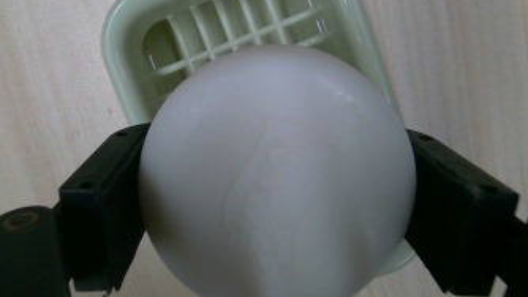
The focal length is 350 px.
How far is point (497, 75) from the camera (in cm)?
14.1
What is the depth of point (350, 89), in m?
0.070
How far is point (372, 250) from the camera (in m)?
0.073
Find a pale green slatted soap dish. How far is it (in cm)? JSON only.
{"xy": [136, 18], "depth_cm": 11.2}
